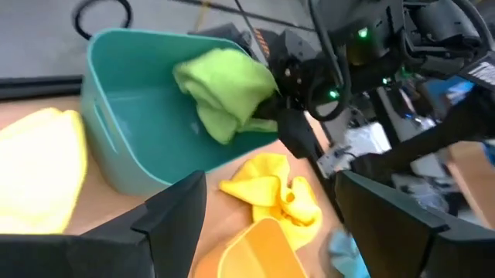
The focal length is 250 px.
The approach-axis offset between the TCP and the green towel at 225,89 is 0.253 m.
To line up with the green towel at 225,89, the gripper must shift left.
